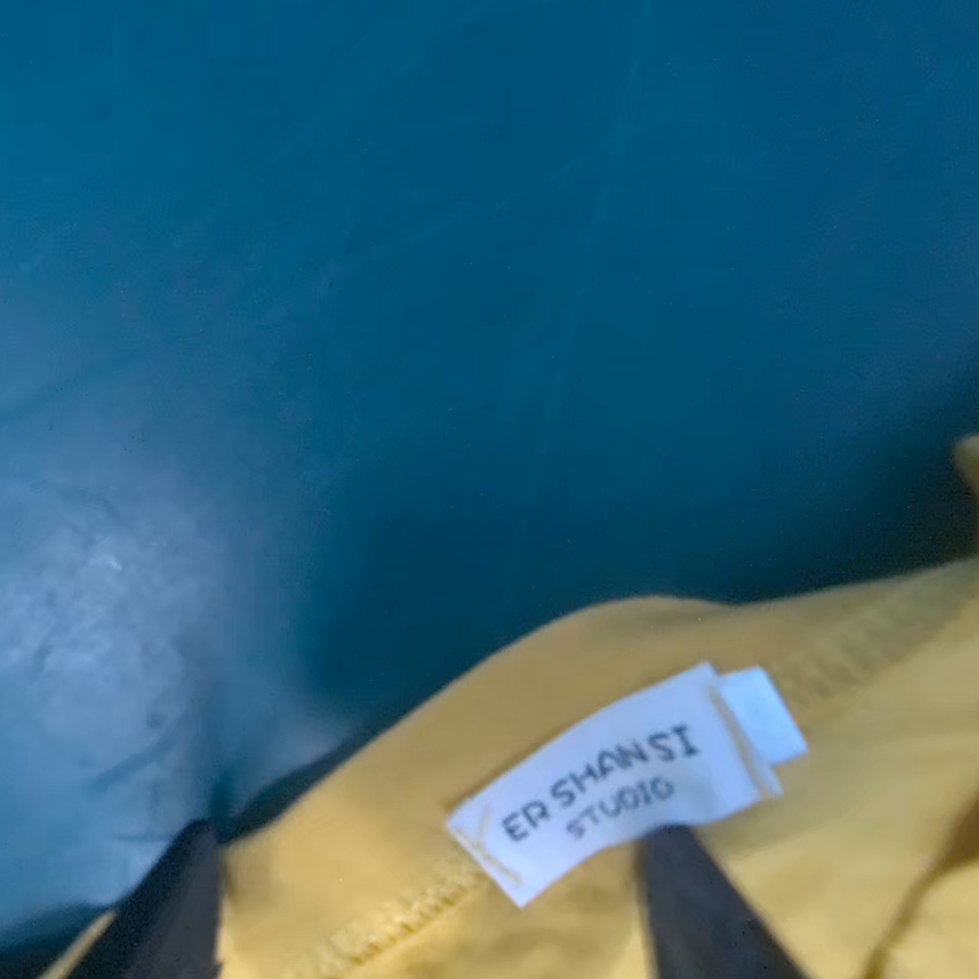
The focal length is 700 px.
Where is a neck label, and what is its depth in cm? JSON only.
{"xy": [623, 780], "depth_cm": 8.5}
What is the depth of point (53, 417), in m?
0.089
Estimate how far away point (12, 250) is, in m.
0.086
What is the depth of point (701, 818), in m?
0.084
